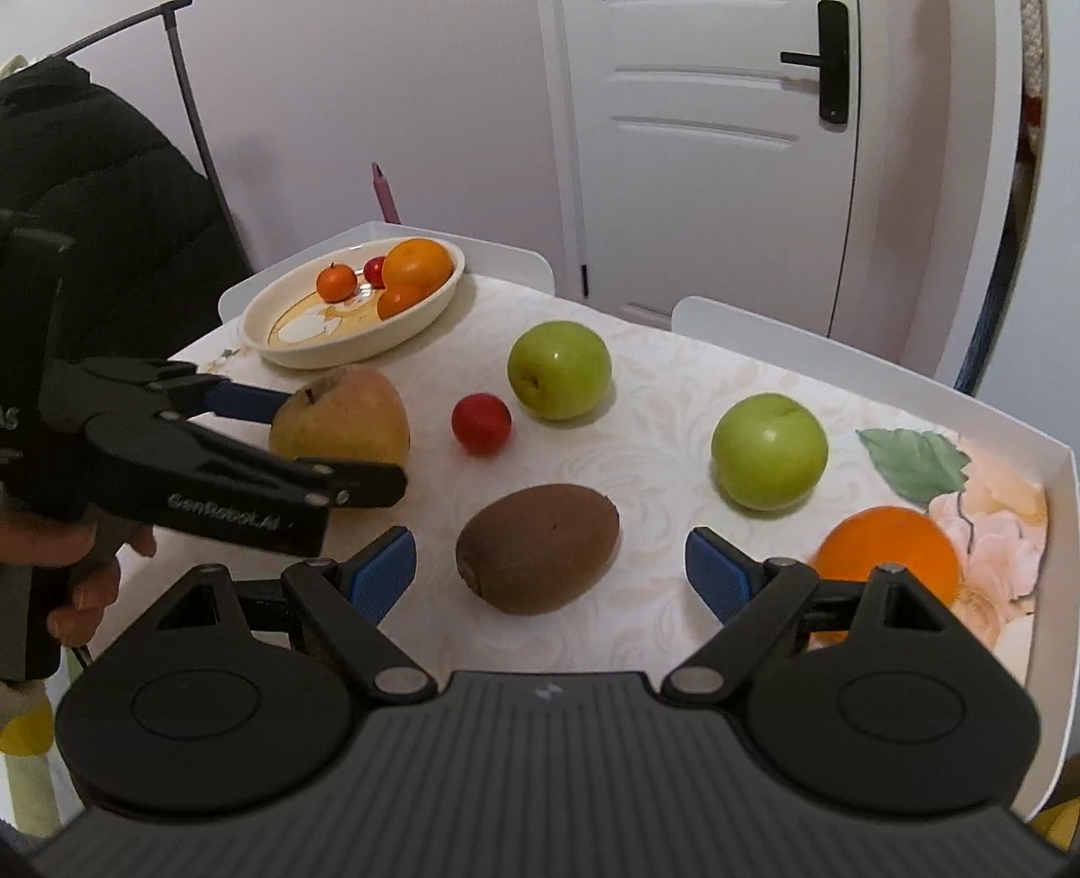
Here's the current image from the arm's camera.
Input: I'd like to know the width of the red fruit at x=481, y=416.
Output: approx. 3.1 centimeters
Input: Please work out how wide the kiwi is.
Output: approx. 6.4 centimeters
Input: The plate — depth?
Output: approx. 39.4 centimeters
